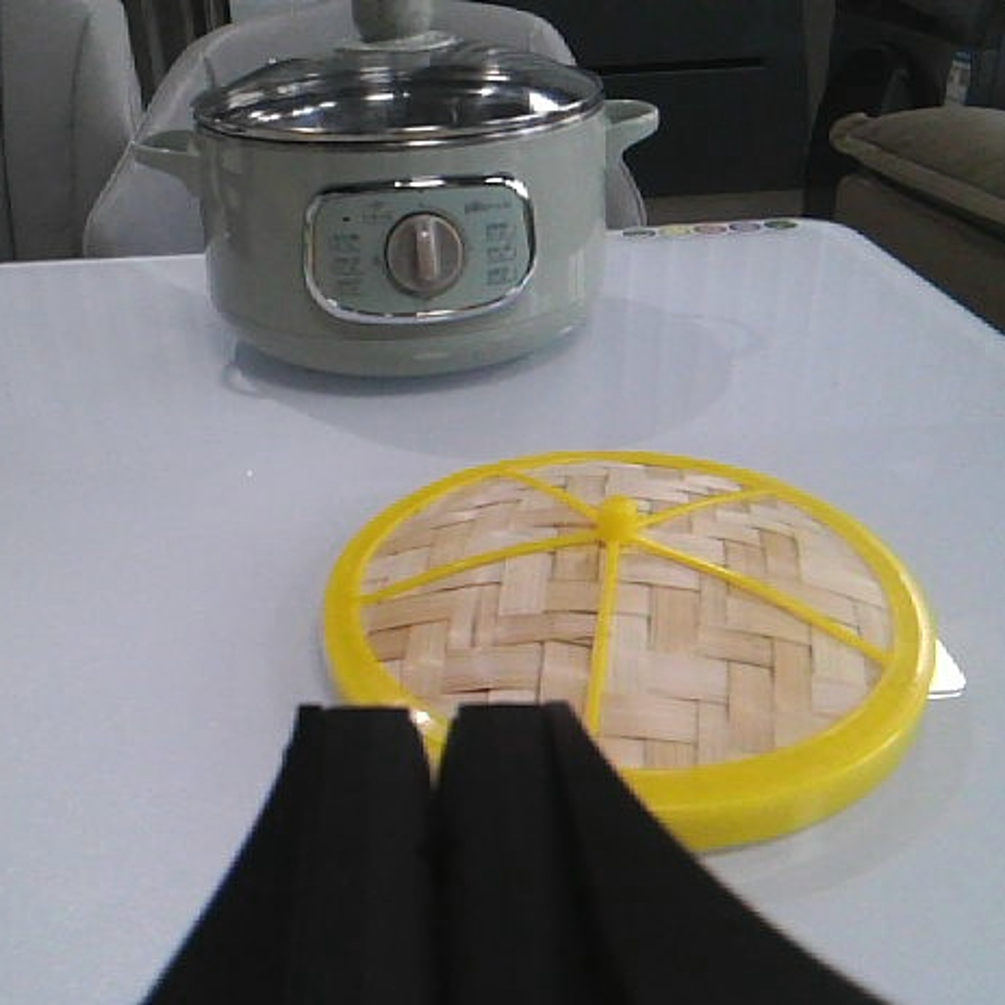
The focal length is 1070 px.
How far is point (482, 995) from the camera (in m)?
0.075
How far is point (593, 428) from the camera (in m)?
0.562
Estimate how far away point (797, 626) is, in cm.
36.0
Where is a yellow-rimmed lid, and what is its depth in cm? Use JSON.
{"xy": [630, 639], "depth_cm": 35.1}
